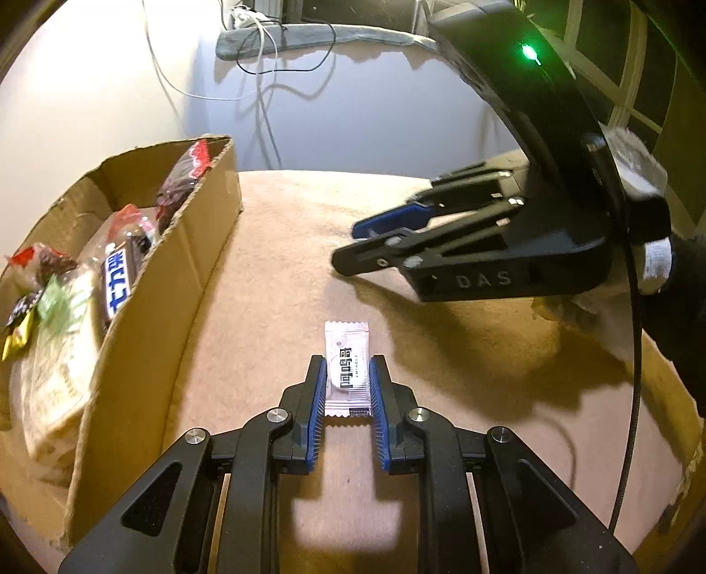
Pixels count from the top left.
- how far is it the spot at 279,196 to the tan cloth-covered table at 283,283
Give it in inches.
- 3.9 in
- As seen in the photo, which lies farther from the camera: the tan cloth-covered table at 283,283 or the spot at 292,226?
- the spot at 292,226
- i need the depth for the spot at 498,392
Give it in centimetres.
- 12.8 cm
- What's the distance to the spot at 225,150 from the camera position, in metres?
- 0.153 m
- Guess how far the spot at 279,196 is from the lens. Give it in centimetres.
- 21.9 cm
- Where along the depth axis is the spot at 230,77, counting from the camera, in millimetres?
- 428 mm
